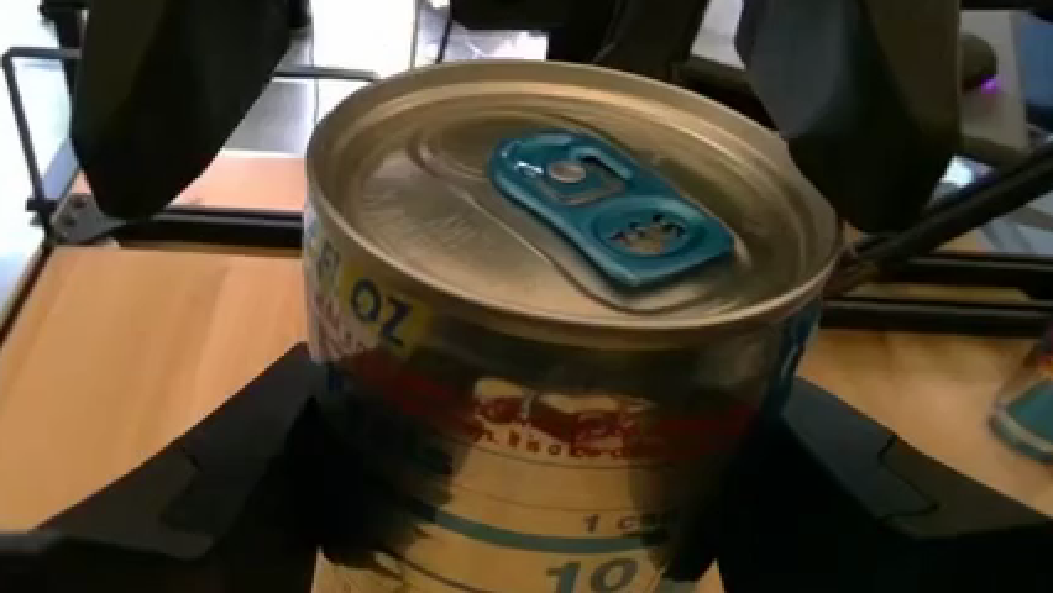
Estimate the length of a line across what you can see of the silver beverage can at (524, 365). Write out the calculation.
Actual size ≈ 4.8 cm
Edge pixels: (317, 365), (794, 365)
Size in pixels = 794 − 317 = 477 px
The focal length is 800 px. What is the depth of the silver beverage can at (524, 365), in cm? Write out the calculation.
Depth = focal length × actual size / size in pixels = 800 × 4.8 / 477 = 8.1 cm
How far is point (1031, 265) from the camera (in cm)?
60.0
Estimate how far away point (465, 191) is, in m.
0.086
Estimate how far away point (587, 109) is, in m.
0.098
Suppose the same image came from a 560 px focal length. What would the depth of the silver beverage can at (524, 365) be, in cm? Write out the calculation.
Depth = focal length × actual size / size in pixels = 560 × 4.8 / 477 = 5.6 cm
